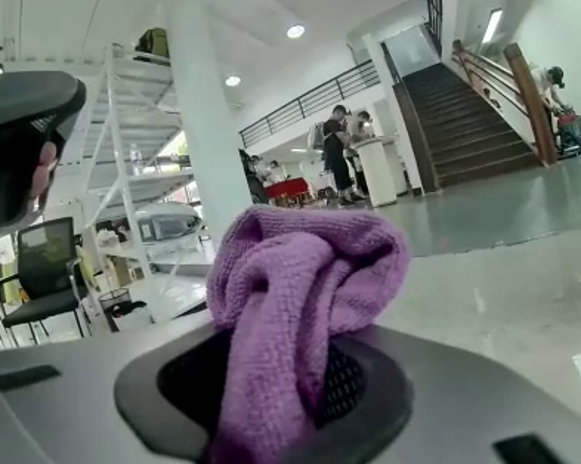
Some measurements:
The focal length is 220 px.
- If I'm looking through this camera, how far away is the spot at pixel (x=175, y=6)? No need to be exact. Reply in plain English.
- About 104 centimetres.
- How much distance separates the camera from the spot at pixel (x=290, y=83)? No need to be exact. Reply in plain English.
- 695 centimetres from the camera.
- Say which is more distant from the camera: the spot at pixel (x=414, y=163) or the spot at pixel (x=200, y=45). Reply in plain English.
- The farther one is the spot at pixel (x=414, y=163).
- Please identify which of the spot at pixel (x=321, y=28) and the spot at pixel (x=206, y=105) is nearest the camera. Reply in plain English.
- The spot at pixel (x=206, y=105) is the nearer one.
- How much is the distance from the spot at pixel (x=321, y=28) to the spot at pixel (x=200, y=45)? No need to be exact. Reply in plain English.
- Somewhere around 712 centimetres.
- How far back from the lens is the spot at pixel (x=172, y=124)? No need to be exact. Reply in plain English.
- The camera is 145 centimetres from the spot at pixel (x=172, y=124).
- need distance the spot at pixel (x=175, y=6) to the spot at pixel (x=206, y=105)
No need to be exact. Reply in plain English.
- 95 centimetres
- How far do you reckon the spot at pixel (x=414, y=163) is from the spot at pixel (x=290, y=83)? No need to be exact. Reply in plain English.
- Approximately 665 centimetres.
